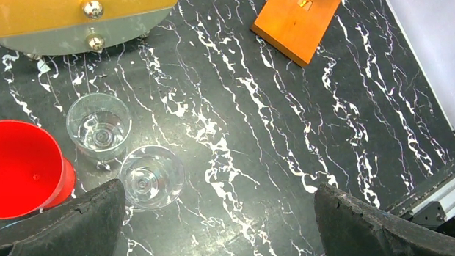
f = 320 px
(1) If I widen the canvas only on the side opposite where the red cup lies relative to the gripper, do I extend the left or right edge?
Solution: Right
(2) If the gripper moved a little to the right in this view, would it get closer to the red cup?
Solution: No
